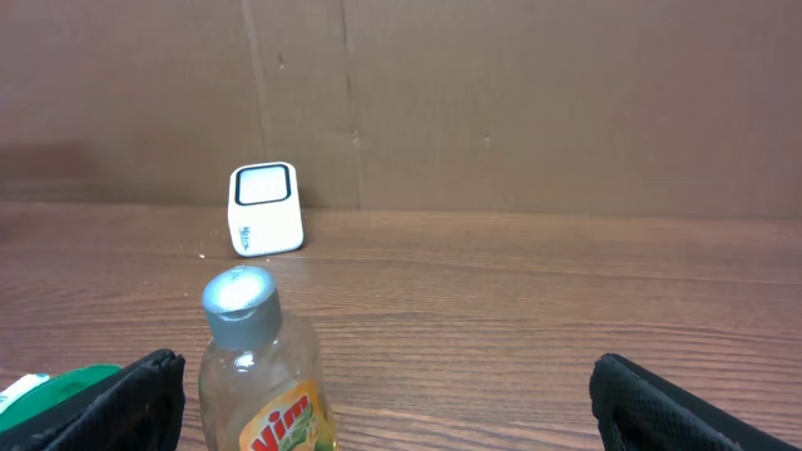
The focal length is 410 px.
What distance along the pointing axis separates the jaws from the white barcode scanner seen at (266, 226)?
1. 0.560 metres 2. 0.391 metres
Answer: 2
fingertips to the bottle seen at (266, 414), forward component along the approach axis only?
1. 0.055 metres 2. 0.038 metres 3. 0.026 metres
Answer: 1
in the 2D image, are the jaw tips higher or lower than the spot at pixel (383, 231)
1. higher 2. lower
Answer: 2
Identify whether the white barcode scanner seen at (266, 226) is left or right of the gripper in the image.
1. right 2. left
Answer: 2
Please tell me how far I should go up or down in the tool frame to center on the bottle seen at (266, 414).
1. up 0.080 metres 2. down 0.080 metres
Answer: 2
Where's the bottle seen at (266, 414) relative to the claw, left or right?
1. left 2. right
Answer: 1
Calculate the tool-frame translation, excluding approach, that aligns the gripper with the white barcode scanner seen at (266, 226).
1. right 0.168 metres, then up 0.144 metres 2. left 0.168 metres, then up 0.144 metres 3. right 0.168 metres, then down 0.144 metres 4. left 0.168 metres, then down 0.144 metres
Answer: 4
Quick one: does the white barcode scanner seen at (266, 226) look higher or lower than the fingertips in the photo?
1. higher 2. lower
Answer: 1
